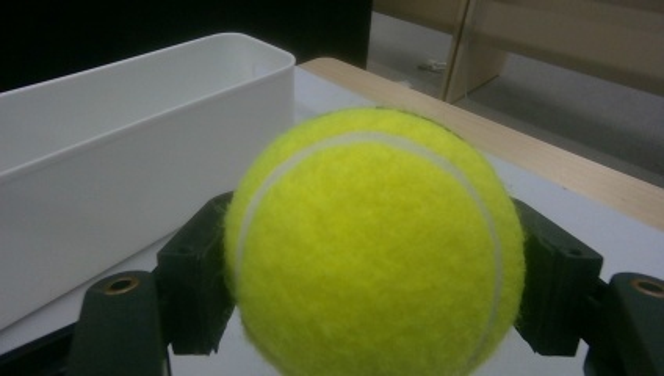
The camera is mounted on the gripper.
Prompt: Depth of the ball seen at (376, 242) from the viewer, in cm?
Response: 6.0 centimetres

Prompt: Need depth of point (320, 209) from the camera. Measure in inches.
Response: 2.4 inches

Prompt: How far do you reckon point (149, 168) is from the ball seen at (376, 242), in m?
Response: 0.191 metres

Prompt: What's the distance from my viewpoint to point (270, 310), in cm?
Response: 6.7 centimetres

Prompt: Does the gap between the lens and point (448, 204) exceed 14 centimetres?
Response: no

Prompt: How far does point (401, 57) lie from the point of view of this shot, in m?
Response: 2.165 metres

